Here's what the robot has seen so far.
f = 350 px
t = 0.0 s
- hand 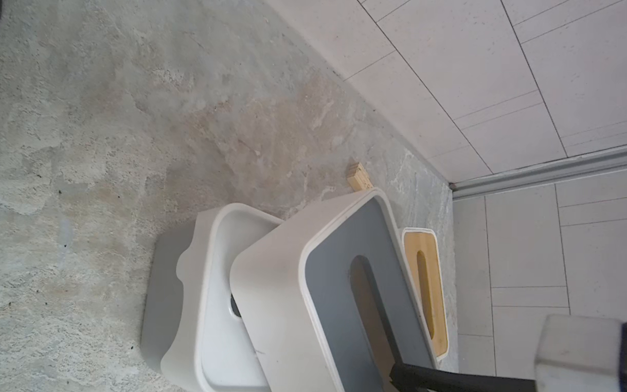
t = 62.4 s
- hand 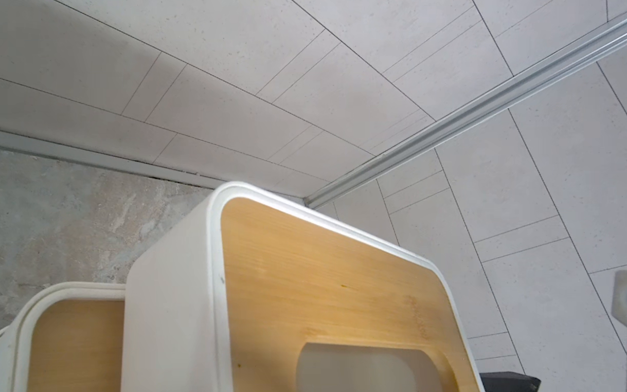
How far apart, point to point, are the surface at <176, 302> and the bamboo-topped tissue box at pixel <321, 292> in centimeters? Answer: 5.1 centimetres.
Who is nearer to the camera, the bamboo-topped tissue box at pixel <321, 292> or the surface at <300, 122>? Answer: The bamboo-topped tissue box at pixel <321, 292>.
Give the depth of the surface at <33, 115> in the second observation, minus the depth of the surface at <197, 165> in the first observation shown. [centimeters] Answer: 8.0 centimetres.
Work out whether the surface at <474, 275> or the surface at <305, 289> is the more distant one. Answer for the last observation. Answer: The surface at <474, 275>.
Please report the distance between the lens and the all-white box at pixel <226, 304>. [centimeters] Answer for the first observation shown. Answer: 21.5 centimetres.
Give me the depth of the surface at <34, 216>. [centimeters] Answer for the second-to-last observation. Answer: 19.9 centimetres.
